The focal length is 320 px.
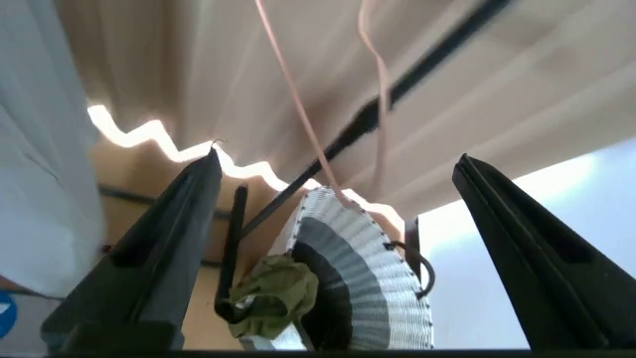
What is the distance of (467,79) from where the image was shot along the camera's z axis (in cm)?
65.2

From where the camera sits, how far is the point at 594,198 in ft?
2.606

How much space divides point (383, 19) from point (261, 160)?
0.582 metres

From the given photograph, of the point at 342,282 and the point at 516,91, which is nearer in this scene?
the point at 516,91

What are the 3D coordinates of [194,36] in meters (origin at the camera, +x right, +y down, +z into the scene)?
(-0.222, -0.258, 0.566)

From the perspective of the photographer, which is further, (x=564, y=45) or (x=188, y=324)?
(x=188, y=324)

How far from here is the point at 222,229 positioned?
969 millimetres

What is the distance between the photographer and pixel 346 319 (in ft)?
3.069

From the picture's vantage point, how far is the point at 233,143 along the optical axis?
2.978ft

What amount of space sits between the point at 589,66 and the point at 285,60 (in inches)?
23.16

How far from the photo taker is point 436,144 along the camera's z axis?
2.960 feet

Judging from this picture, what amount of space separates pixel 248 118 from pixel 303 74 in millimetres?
218

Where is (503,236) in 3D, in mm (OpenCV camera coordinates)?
(64, 19, 110)

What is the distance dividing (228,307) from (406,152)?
63.8 cm

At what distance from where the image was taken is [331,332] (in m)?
0.959

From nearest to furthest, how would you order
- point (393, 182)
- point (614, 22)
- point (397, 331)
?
point (614, 22)
point (397, 331)
point (393, 182)

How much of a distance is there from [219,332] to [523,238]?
0.944m

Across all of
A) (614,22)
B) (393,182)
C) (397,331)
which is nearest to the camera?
(614,22)

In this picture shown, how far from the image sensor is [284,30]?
1.810 ft

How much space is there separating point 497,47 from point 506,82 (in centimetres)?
11.2

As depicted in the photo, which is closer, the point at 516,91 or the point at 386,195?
the point at 516,91

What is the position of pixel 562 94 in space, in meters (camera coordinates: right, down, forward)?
(0.533, -0.187, 0.692)

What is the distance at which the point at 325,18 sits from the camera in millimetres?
526
